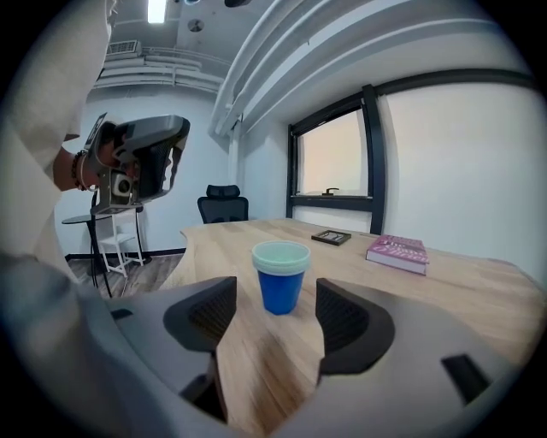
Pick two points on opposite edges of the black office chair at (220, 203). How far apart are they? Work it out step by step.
Actual span ≈ 53.7 cm
Edge pixels: (197, 205), (248, 201)
Span in the image = √((248 − 197)² + (205 − 201)²) = 51 px
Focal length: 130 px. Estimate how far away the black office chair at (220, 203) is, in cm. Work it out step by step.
Distance = focal length × actual span ÷ span in the image = 130 × 53.7 ÷ 51 = 136.9 cm
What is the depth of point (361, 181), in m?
0.880
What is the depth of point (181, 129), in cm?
11.8
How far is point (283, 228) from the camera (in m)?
0.691
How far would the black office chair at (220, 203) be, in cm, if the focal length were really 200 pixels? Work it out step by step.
Distance = focal length × actual span ÷ span in the image = 200 × 53.7 ÷ 51 = 210.6 cm
